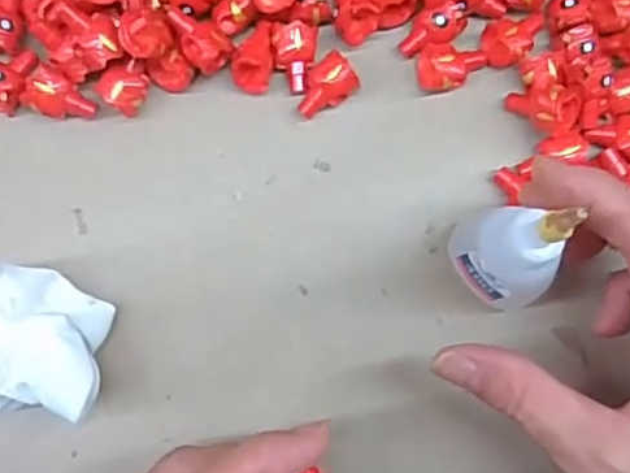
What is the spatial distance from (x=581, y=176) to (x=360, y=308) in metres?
0.092

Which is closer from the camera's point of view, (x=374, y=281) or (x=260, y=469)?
(x=260, y=469)

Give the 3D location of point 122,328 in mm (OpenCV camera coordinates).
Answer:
(-69, 33, 275)

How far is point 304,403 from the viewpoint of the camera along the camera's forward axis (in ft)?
0.892

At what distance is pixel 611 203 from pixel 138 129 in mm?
169

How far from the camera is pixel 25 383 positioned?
9.32 inches

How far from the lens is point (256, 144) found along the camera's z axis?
0.943ft

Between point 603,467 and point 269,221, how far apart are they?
0.453 ft

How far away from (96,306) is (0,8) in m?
0.117

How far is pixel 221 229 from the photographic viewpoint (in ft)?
0.927

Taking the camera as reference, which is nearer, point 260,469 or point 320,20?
point 260,469

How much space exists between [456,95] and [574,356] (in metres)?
0.107

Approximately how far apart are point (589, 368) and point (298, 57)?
0.157m

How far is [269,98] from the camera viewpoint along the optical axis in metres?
0.290

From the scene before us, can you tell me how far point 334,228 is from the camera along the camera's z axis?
0.930ft

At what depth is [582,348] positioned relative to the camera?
28.0 cm

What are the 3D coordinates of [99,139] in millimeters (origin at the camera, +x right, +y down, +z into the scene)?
(-81, -36, 287)

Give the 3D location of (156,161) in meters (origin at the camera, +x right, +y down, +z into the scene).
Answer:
(-0.060, -0.028, 0.287)

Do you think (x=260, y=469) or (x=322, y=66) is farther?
(x=322, y=66)

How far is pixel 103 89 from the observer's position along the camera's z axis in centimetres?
27.6

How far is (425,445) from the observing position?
0.891 ft
